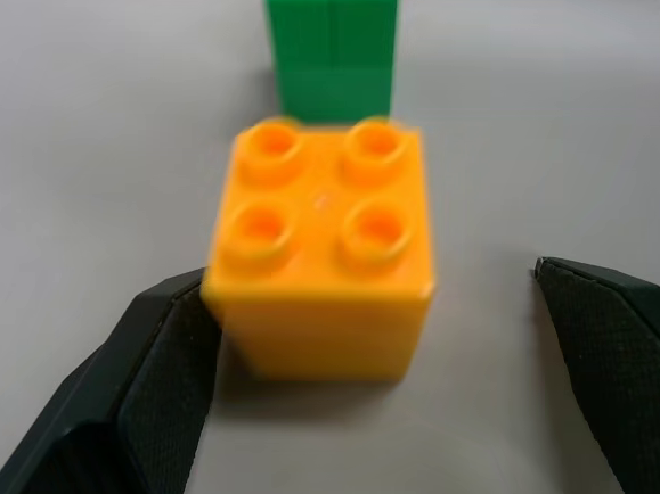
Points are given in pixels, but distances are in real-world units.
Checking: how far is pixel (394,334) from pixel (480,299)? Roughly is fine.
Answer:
Approx. 3 cm.
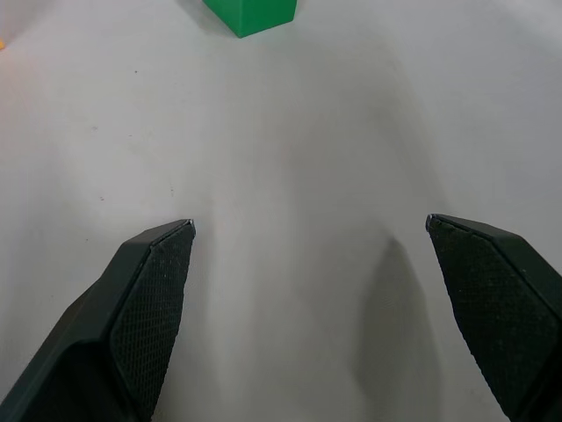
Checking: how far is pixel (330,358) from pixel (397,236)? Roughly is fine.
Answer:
Approx. 4 cm.
